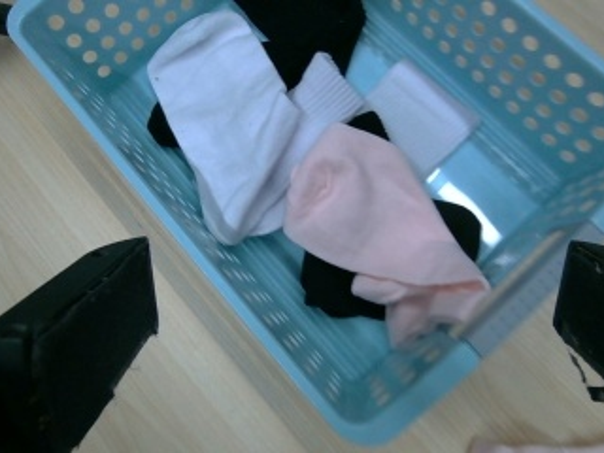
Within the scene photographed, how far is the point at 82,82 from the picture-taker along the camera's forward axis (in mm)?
267

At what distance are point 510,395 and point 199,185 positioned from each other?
0.752 feet

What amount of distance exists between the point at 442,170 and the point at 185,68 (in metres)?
0.194

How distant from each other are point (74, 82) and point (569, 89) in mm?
282

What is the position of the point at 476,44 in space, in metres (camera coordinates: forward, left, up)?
(0.242, -0.105, 0.110)

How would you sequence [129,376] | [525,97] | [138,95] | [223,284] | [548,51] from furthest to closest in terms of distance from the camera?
[138,95], [129,376], [525,97], [548,51], [223,284]

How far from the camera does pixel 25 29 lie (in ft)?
0.753

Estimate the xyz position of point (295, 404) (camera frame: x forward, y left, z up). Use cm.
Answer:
(25.2, 0.4, -11.0)

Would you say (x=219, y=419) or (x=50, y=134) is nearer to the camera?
(x=219, y=419)

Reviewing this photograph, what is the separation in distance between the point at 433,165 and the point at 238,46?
0.525 ft

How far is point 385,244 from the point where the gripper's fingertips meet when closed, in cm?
12.6

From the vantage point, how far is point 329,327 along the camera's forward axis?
0.257m

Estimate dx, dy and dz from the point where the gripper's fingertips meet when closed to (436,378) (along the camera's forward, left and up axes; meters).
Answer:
(0.059, -0.044, -0.058)

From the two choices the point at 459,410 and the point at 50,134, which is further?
the point at 50,134

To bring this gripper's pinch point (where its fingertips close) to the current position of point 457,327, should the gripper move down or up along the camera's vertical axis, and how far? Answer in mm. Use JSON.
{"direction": "down", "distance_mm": 42}

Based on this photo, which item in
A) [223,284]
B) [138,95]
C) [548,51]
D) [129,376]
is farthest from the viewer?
[138,95]

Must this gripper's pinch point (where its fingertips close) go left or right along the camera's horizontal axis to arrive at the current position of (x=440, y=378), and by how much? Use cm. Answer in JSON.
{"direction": "right", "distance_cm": 4.6}

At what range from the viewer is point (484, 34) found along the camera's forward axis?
0.234m

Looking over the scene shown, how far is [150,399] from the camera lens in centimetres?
26.1

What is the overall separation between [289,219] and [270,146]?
0.149 ft

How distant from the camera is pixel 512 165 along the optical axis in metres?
0.266

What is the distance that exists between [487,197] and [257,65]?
17.8 cm

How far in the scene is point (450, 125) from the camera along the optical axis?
0.885ft

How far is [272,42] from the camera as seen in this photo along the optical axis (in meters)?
0.290

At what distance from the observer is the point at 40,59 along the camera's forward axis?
0.222 metres

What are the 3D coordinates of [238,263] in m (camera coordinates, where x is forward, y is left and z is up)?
(0.250, 0.038, -0.022)
